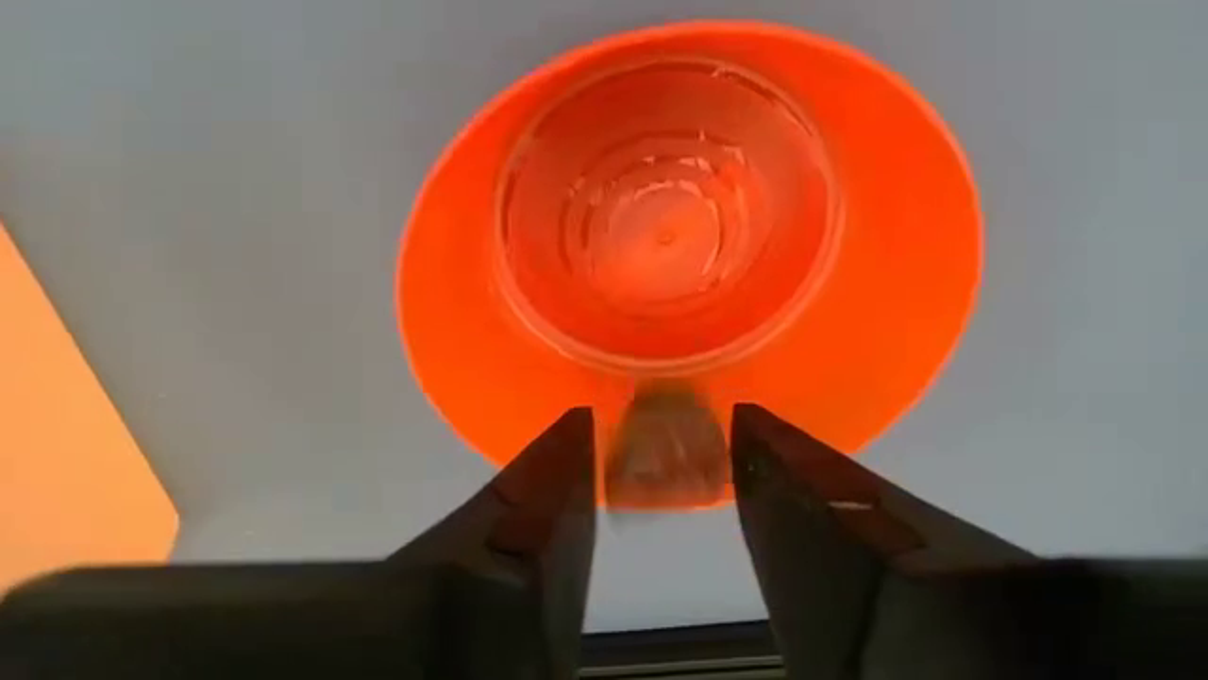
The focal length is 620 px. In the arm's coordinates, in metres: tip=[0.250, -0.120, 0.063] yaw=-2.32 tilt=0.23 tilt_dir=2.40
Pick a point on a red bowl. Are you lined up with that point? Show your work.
Red bowl: at (689, 246)
Going straight down, the gripper lands at: (641, 266)
Offset right in the image ≈ 0.013 m
Offset up in the image ≈ 0.007 m
Image right, in the arm's axes = (cos(yaw), sin(yaw)) = (cos(-2.32), sin(-2.32)) = (-0.681, -0.732)
Image up, in the arm's axes = (-sin(yaw), cos(yaw)) = (0.732, -0.681)
Move = offset right * image right + offset up * image up = 0.013 * (-0.681, -0.732) + 0.007 * (0.732, -0.681) = (-0.004, -0.014) m
Target = tip + move = (0.250, -0.120) + (-0.004, -0.014) = (0.246, -0.134) m
Length of the move = sqrt((-0.004)^2 + (-0.014)^2) = 0.015 m
Lined up (within 0.02 m)? 0.015 < 0.02, so yes
